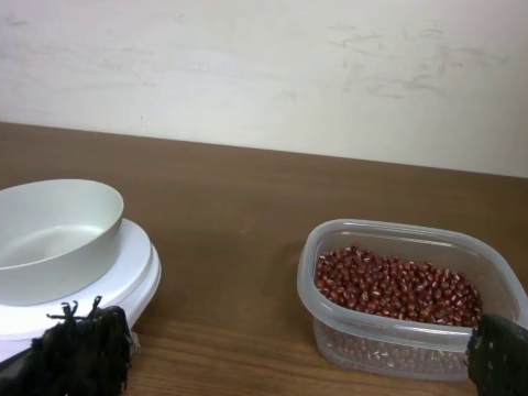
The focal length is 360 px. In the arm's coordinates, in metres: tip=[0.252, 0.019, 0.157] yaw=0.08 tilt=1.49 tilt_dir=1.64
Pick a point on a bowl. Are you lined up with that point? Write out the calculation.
Bowl: pixel (37, 230)
Where the gripper would land if it went straight down: below the picture
Gap right in the picture ≈ -0.229 m
Gap up in the picture ≈ 0.190 m
Picture right, in the arm's axes = (cos(yaw), sin(yaw)) = (cos(0.08), sin(0.08)) = (0.997, 0.080)
Picture up, in the arm's axes = (-sin(yaw), cos(yaw)) = (-0.080, 0.997)
Move = gap right × picture right + gap up × picture up = -0.229 × (0.997, 0.080) + 0.190 × (-0.080, 0.997) = (-0.244, 0.171) m
New position = tip + move = (0.252, 0.019) + (-0.244, 0.171) = (0.008, 0.190) m
Length of the move = √((-0.244)² + 0.171²) = 0.298 m
Lined up (within 0.02 m)? 0.298 ≥ 0.02, so no
